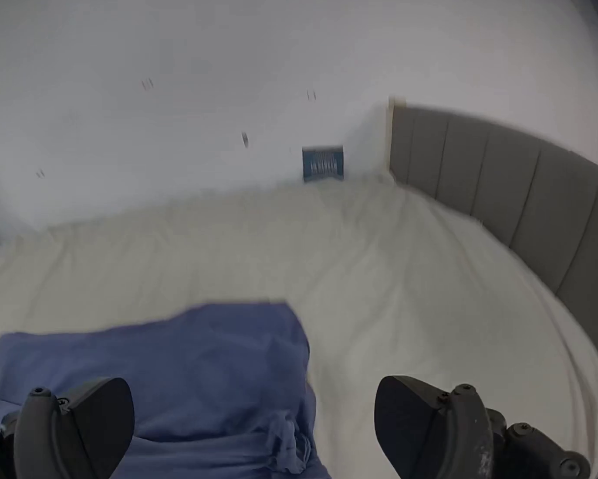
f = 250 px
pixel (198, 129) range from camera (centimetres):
83.1
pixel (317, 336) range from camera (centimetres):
32.6
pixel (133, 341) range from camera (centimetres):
29.4
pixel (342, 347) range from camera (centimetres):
31.0
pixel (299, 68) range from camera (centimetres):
81.0
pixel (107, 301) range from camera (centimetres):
36.3
